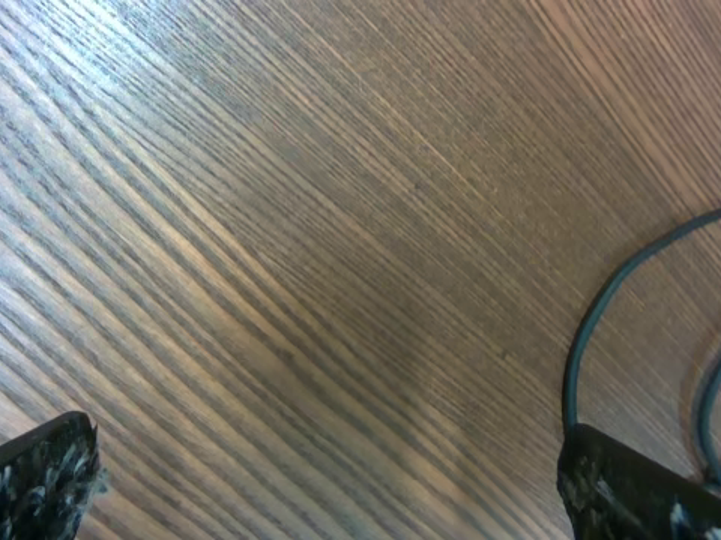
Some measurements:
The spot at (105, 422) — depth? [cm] 14.2 centimeters
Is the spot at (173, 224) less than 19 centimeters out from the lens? yep
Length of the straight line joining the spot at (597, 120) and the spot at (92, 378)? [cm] 18.9 centimeters
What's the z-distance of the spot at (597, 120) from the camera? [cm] 17.7 centimeters
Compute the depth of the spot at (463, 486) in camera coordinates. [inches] 7.1 inches
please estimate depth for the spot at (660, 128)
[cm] 18.6 centimeters
